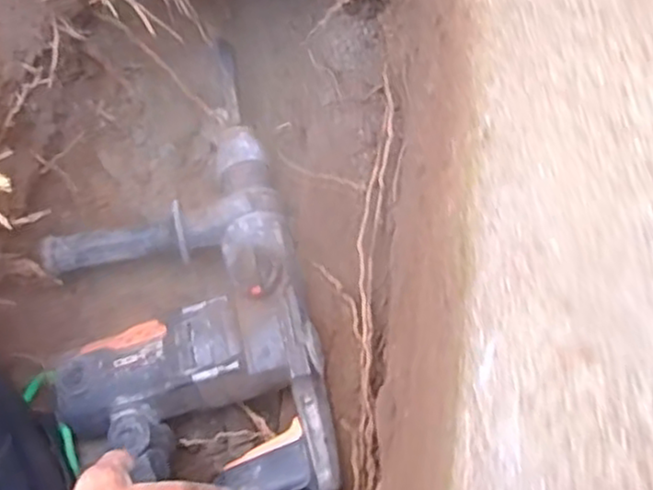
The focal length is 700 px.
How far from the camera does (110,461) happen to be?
1.531 feet

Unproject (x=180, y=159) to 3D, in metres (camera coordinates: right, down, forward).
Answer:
(-0.162, -0.094, 0.775)

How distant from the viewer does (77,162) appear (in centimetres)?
77.3

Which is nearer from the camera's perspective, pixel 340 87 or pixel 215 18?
pixel 340 87

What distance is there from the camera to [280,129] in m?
0.758

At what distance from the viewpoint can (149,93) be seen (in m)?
0.783

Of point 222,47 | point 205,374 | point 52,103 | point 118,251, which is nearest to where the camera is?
point 205,374

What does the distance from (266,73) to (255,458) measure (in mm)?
460

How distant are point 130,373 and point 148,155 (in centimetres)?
27.1

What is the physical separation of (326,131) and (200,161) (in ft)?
0.500

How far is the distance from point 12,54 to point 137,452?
1.165ft

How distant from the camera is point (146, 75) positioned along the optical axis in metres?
0.782

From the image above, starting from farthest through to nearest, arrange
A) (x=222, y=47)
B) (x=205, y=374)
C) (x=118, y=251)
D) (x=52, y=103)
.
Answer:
1. (x=222, y=47)
2. (x=52, y=103)
3. (x=118, y=251)
4. (x=205, y=374)

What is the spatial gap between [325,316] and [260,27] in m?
0.391

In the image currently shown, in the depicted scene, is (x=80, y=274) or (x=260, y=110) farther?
(x=260, y=110)

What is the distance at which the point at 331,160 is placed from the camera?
2.266ft

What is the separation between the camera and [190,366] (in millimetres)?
598

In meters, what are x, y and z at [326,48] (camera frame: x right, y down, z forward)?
(0.000, -0.208, 0.742)

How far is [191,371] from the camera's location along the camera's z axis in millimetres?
594

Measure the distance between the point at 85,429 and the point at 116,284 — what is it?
163mm

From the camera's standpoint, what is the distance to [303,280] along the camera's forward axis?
679 mm

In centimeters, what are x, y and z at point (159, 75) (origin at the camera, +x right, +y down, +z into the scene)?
(-18.7, -19.0, 78.3)

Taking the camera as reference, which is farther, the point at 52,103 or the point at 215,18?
the point at 215,18
